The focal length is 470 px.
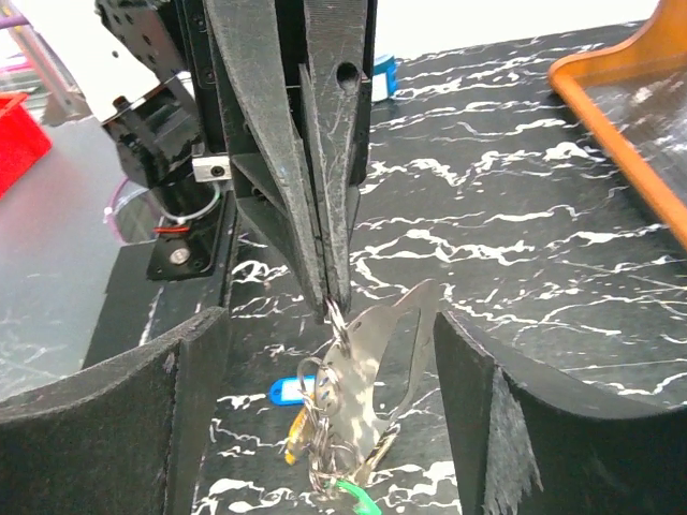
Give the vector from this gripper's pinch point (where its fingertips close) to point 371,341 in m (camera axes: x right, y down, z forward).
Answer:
(0.015, 0.011, 0.018)

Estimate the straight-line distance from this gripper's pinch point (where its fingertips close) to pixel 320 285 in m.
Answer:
0.01

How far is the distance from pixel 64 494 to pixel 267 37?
0.438 feet

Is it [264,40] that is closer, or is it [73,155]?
[264,40]

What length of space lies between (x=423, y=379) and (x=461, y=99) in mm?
385

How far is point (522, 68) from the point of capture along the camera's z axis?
24.09 inches

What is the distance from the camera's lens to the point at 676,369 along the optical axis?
1.082 ft

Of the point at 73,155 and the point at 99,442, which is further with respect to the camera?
the point at 73,155

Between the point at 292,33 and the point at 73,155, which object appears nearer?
the point at 292,33

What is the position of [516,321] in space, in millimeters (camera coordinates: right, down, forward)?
(142, 52, 377)

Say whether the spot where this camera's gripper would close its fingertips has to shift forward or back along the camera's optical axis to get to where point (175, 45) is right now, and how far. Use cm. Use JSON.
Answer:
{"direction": "forward", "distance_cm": 10.8}

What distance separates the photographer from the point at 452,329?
12.2cm

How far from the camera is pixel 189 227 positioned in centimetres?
50.0

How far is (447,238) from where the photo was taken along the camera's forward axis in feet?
1.46

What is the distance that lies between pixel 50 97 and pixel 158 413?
80.1 cm

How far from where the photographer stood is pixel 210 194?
1.655 feet

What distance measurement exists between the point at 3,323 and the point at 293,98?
1.521ft

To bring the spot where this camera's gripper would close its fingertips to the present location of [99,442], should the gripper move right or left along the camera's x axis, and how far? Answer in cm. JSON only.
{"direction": "left", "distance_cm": 3.4}

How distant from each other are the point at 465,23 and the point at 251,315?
525mm

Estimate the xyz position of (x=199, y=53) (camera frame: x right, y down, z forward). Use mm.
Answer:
(-52, -74, 170)

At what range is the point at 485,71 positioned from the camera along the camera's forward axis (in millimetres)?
621

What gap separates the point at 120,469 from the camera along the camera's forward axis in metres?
0.08

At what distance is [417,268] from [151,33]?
0.908 ft

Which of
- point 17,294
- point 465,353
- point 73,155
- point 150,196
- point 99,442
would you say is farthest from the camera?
point 73,155

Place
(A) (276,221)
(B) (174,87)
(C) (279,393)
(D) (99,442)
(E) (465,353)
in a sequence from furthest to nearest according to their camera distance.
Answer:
(B) (174,87), (C) (279,393), (A) (276,221), (E) (465,353), (D) (99,442)

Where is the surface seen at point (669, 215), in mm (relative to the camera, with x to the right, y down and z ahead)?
(281, -37, 391)

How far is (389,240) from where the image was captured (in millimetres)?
456
